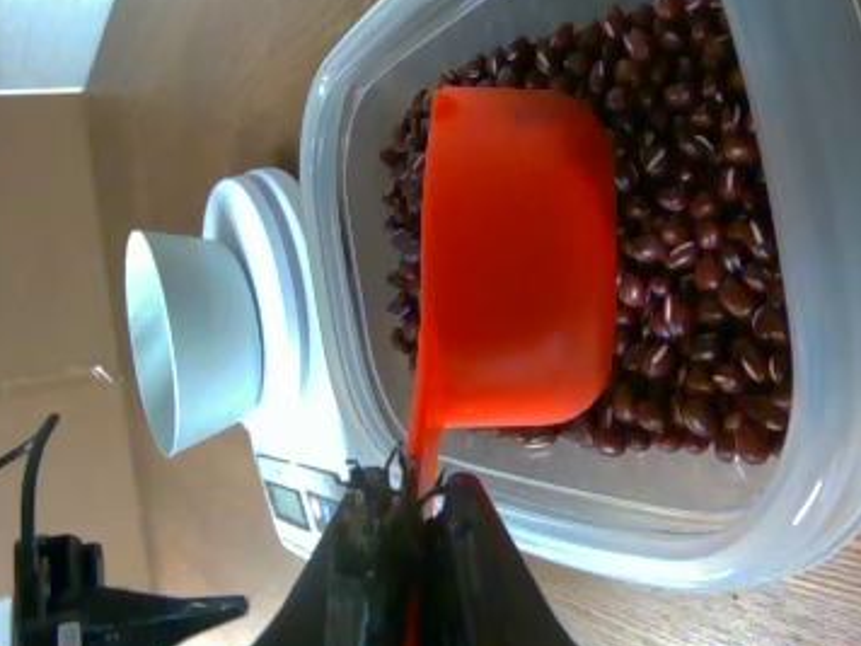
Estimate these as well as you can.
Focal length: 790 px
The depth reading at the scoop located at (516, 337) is 11.8 centimetres.
